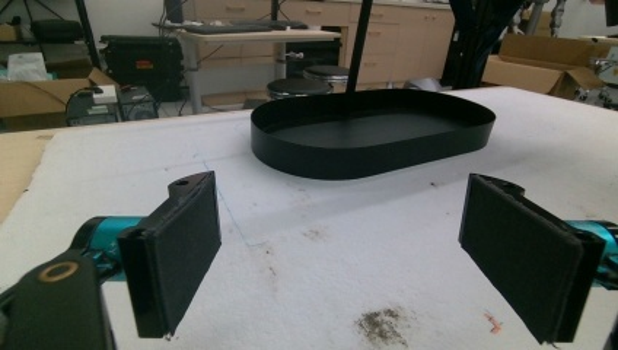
[request] how far away is the tray near (365,149) from the camera in this shot
(in millimetres)
[reply] 270
[request] Please report the distance between the lens and the spot at (426,206). (in millimetres)
[reply] 247
[request] Depth check: is the spot at (161,102) in front of the spot at (50,145) from the camera's point of view?
[reply] no
[request] What's the camera depth reading for the spot at (290,207) in millimetres?
[reply] 237
[request] Compared with the spot at (386,54), is the spot at (251,306) farther from the camera?
[reply] no
